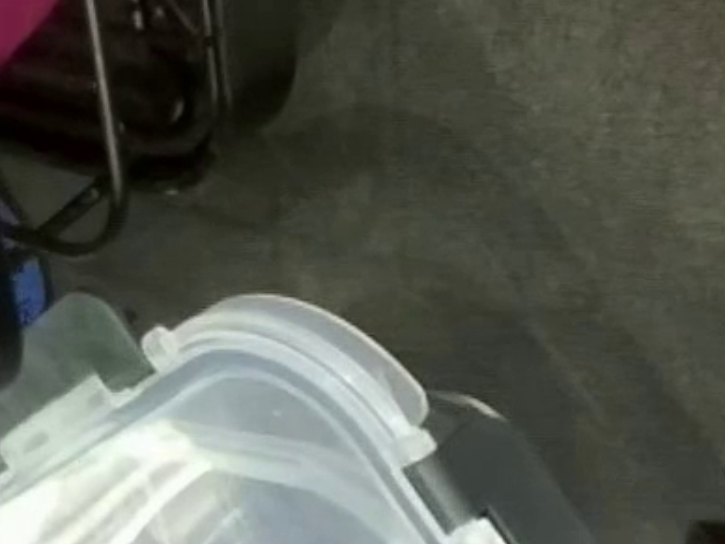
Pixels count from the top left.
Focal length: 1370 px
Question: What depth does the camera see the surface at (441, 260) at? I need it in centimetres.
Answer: 33.2 centimetres

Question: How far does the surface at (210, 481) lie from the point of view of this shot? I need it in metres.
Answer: 0.314 metres

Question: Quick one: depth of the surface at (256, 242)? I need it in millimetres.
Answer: 368 millimetres

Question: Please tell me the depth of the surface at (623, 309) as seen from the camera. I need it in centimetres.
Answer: 30.9 centimetres

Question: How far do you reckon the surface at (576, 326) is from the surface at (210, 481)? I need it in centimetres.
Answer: 8.7 centimetres

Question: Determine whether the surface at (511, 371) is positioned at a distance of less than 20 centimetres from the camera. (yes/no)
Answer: no

